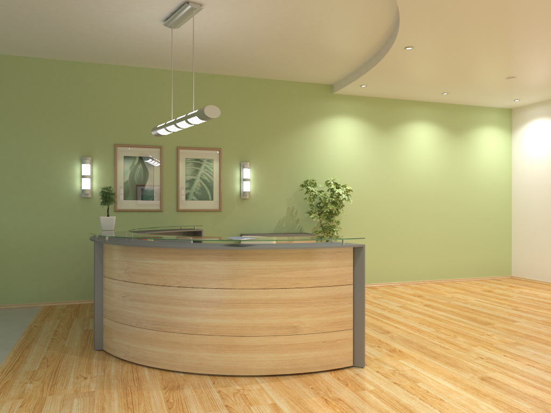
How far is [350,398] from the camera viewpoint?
3491 millimetres

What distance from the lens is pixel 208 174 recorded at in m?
7.49

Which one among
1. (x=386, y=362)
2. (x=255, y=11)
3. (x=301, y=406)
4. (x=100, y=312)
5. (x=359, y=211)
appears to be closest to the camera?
(x=301, y=406)

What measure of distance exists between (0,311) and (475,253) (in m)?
8.02

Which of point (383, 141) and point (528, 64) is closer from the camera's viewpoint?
point (528, 64)

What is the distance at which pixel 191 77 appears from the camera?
24.3 feet

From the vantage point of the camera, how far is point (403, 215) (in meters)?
8.63

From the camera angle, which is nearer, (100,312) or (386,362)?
(386,362)

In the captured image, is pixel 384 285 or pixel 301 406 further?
pixel 384 285

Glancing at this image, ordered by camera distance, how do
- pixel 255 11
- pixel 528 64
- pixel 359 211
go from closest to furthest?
pixel 255 11 < pixel 528 64 < pixel 359 211

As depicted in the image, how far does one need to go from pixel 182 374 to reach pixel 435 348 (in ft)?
8.12

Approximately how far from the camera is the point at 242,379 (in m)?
3.87

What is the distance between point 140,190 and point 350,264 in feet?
13.4

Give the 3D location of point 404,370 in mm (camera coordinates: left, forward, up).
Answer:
(-1104, 4087, -1408)

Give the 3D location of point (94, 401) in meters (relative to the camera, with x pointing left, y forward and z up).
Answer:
(1.30, 3.44, -1.40)

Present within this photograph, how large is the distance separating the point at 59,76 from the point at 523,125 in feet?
26.9

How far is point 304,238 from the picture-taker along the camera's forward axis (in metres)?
4.03

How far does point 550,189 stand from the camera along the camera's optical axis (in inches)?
338

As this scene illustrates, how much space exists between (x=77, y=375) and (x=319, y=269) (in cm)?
220

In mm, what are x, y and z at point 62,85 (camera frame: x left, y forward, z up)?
(3046, 6812, 1732)

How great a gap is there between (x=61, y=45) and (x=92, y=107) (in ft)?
3.23

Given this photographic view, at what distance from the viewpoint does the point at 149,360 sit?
4.13m

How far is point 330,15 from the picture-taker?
17.1 ft
